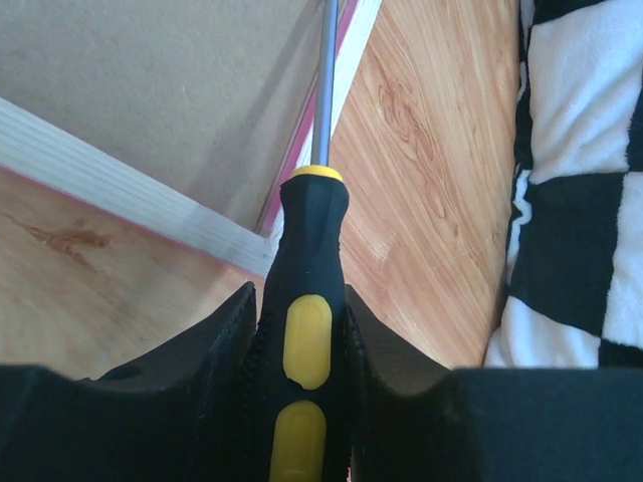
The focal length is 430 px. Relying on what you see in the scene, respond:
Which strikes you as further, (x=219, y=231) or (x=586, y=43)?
(x=586, y=43)

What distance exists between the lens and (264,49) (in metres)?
0.17

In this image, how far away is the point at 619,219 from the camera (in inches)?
14.47

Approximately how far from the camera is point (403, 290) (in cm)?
30.0

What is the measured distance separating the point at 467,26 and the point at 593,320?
27.8 cm

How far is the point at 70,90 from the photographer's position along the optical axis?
120 mm

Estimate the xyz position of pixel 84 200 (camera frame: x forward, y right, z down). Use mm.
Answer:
(128, -71, -12)

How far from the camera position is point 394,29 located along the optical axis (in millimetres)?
242

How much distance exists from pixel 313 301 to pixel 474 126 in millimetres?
299

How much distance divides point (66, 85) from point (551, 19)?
1.257 ft

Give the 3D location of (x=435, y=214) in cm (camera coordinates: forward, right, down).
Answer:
(32.1, 8.4, -2.0)

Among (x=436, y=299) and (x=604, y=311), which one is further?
(x=604, y=311)

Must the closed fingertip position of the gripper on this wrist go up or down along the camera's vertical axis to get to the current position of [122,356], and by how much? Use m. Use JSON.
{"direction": "down", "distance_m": 0.021}

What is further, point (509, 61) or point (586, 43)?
point (509, 61)

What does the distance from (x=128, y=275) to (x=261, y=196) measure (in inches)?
2.53

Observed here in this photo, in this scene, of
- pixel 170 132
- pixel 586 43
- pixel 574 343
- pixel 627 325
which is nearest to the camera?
pixel 170 132

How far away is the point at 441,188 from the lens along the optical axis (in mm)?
322

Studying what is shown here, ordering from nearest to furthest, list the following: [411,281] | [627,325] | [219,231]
[219,231]
[411,281]
[627,325]

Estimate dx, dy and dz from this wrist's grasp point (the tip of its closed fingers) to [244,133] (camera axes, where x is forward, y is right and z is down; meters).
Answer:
(0.022, -0.022, -0.061)

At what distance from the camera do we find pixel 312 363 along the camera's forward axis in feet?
0.33

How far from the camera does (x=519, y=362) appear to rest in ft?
1.44

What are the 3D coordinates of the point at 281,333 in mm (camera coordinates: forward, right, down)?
(102, -9, 22)

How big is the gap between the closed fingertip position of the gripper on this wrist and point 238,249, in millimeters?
42

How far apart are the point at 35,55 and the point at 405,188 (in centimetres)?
21.3

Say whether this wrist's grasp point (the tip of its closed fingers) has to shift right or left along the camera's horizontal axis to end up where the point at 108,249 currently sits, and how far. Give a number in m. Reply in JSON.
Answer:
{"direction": "left", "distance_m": 0.060}

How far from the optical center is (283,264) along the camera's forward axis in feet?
0.36

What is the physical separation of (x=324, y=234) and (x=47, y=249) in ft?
0.26
